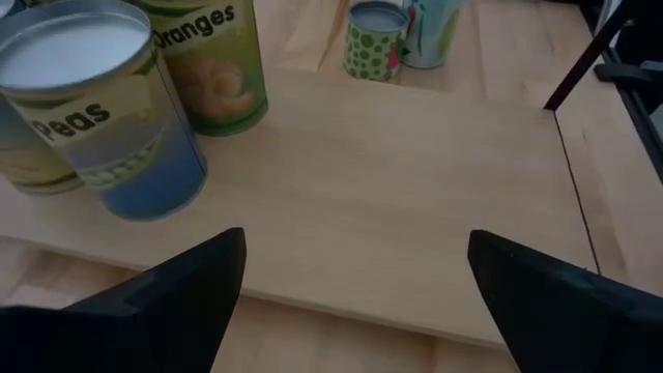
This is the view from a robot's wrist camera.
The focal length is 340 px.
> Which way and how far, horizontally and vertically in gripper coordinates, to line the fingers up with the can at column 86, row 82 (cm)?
left by 11.2 centimeters, up by 5.0 centimeters
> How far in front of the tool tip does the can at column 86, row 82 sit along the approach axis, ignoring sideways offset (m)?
0.047 meters
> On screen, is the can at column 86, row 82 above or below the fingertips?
above
